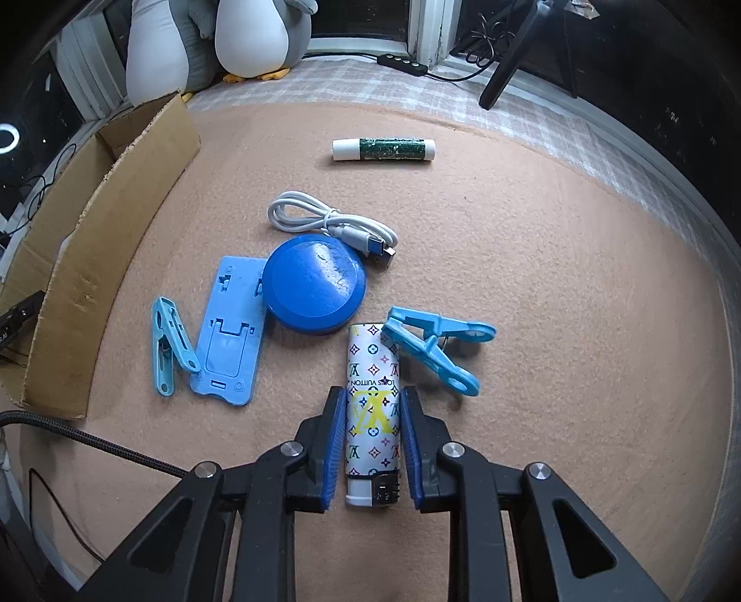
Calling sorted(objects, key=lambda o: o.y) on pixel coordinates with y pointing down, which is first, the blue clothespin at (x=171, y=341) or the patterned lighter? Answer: the blue clothespin
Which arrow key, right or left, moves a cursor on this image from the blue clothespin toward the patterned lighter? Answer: right
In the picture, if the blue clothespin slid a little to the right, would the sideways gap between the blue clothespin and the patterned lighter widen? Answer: no
